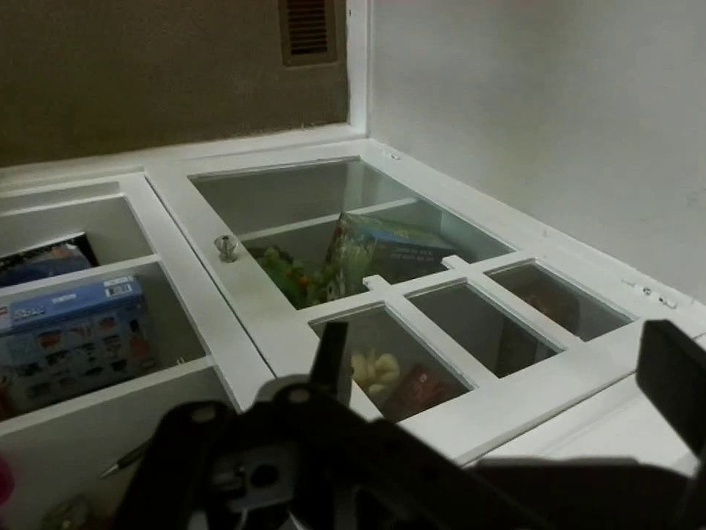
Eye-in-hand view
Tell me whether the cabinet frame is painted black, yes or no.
No, the cabinet frame is white.
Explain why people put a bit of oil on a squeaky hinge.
Oil reduces the friction between the moving parts, which stops the squeaking.
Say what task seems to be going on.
Probably opening or closing a cabinet door
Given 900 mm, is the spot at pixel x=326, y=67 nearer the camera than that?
No.
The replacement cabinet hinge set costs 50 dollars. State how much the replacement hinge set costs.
50 dollars
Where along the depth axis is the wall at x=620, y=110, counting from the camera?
736 mm.
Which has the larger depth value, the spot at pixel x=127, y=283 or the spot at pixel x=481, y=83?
The spot at pixel x=481, y=83.
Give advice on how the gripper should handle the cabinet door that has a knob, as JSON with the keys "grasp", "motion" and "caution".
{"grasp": "close the fingers gently around the knob", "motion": "pull slowly and follow the door's swing around its hinges", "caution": "avoid knocking the glass panes"}
